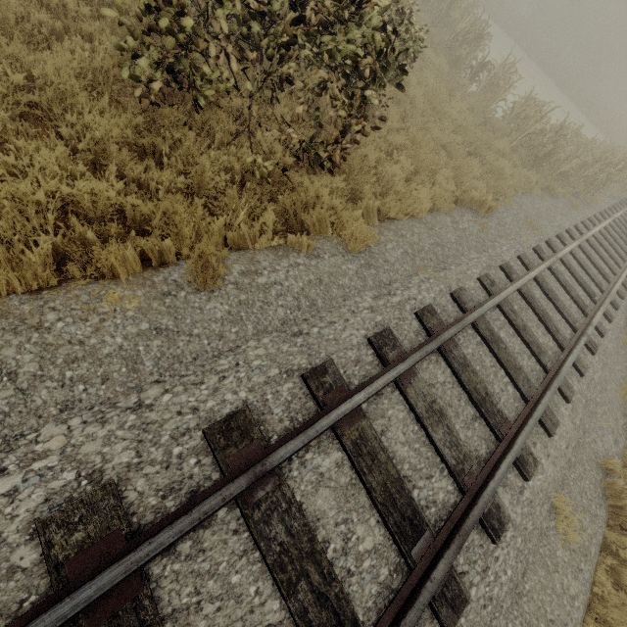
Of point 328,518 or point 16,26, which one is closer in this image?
point 328,518

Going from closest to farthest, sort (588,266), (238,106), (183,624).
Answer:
(183,624)
(238,106)
(588,266)

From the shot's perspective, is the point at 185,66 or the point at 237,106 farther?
the point at 237,106

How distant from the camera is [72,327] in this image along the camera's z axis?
256 cm

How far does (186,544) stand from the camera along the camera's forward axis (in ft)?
7.04

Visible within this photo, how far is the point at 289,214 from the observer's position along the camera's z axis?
492 cm

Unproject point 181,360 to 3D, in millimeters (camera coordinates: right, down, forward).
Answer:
(-1188, 420, 2826)

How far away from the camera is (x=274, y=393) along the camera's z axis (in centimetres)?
293

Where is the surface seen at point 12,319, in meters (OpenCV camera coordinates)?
(-2.35, 0.05, 2.45)

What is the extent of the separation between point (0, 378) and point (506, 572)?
485 cm

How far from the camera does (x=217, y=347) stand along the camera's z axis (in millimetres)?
3027

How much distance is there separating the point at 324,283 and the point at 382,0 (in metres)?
3.81

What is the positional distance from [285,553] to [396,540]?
106 centimetres

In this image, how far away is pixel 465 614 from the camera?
283 cm

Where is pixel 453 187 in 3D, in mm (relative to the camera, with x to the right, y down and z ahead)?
(3359, -3029, 7543)

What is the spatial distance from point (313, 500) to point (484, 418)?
2.62m

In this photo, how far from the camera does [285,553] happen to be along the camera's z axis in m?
2.35

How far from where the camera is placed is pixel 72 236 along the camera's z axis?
10.3ft

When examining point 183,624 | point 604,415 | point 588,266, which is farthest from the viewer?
point 588,266

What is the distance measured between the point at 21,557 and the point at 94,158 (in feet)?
13.3

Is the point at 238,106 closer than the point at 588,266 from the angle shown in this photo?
Yes

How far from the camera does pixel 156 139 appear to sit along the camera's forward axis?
156 inches
